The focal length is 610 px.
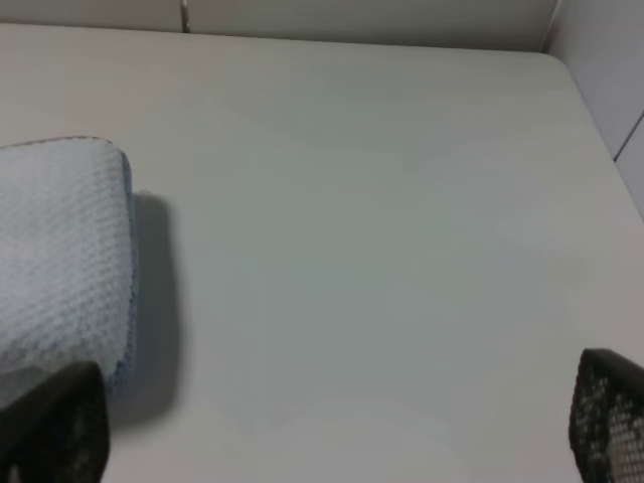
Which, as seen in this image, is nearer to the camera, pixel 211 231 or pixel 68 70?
pixel 211 231

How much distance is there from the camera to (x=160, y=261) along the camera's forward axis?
0.461 m

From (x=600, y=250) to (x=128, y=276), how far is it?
0.371 metres

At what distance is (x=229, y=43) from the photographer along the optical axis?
0.658 metres

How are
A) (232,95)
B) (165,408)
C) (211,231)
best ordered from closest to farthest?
(165,408), (211,231), (232,95)

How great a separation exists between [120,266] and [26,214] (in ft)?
0.238

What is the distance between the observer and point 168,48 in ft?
2.102

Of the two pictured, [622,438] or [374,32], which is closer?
[622,438]

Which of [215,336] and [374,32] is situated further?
[374,32]

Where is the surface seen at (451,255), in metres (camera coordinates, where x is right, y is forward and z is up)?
(0.102, 0.490, -0.010)

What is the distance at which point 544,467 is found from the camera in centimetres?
38.2

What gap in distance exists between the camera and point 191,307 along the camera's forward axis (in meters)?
0.437

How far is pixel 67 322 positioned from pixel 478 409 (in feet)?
0.855

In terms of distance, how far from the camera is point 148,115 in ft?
1.870

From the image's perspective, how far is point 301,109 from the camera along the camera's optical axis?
597mm

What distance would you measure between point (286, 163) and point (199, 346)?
0.648 feet

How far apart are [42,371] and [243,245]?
0.587 ft

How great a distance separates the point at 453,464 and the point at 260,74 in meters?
0.420

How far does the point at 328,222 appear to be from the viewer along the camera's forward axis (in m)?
0.503

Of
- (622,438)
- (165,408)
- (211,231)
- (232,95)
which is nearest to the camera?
(622,438)

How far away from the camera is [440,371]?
1.378ft

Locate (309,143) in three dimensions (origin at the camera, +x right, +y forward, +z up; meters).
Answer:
(-0.014, 0.565, 0.091)

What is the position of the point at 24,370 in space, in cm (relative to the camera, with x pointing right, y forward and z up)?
(-16.4, 33.9, -7.0)
